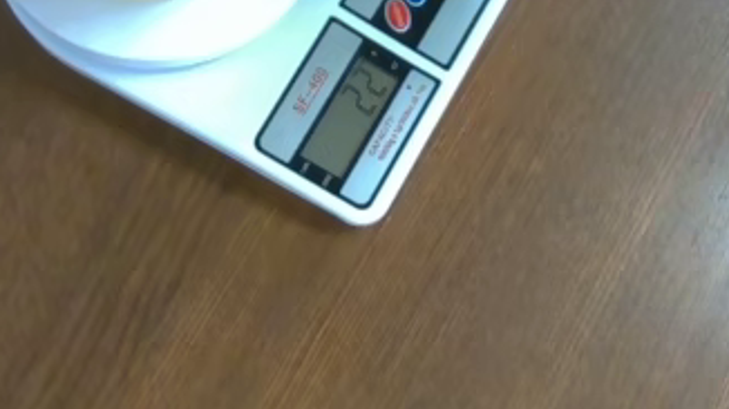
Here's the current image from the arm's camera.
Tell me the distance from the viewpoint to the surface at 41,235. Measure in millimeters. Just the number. 323
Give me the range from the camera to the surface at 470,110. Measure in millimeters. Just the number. 335
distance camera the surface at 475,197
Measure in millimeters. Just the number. 326
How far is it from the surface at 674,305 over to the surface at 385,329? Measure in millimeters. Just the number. 129
